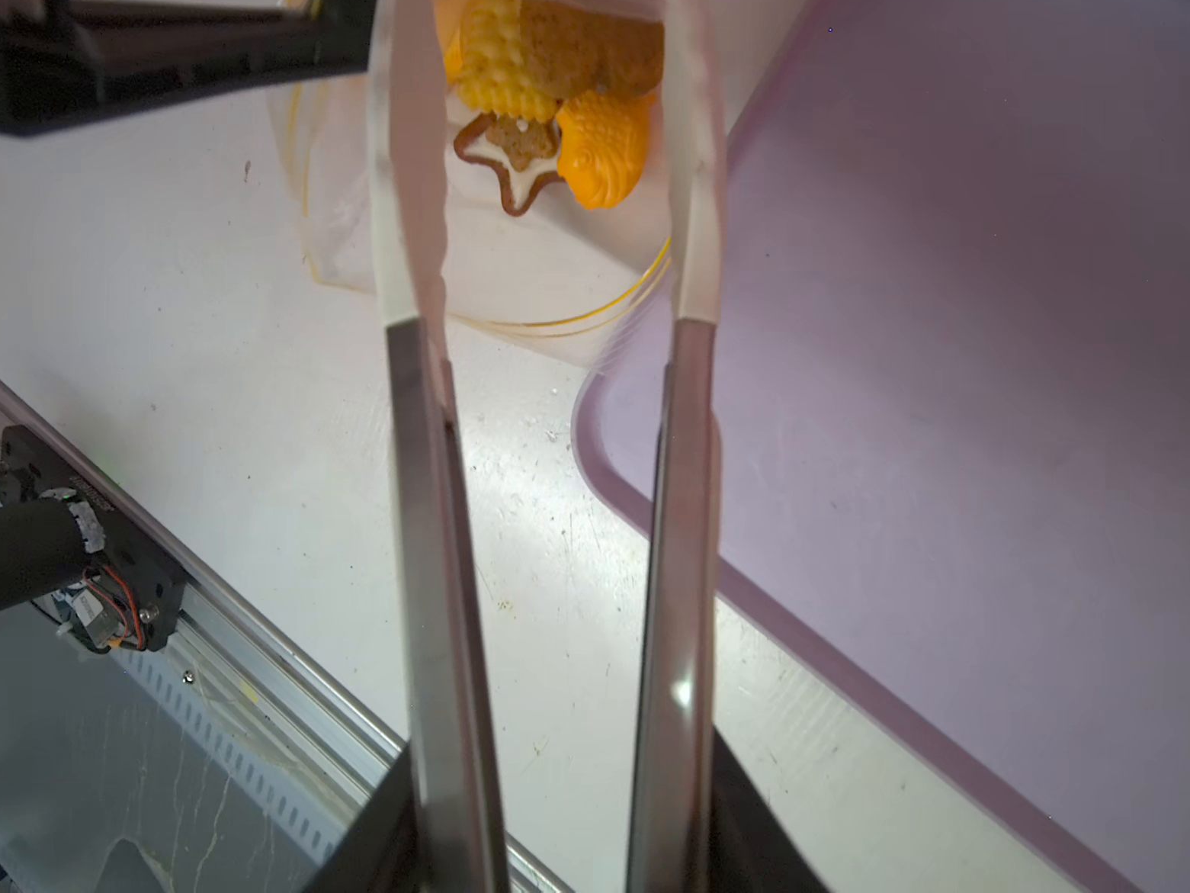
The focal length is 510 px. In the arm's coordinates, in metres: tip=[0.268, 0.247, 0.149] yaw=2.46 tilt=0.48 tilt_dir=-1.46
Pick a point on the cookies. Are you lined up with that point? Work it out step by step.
Cookies: at (607, 162)
Where the gripper would land: (683, 517)
Gap right in the picture: about -0.026 m
Gap up in the picture: about 0.128 m
Picture right, in the arm's axes = (cos(yaw), sin(yaw)) = (cos(2.46), sin(2.46)) = (-0.777, 0.630)
Picture up, in the arm's axes = (-sin(yaw), cos(yaw)) = (-0.630, -0.777)
Move = gap right * picture right + gap up * picture up = -0.026 * (-0.777, 0.630) + 0.128 * (-0.630, -0.777) = (-0.060, -0.116) m
New position = tip + move = (0.268, 0.247) + (-0.060, -0.116) = (0.208, 0.131) m
Length of the move = sqrt((-0.060)^2 + (-0.116)^2) = 0.131 m
Lined up (within 0.02 m)? 0.131 >= 0.02, so no
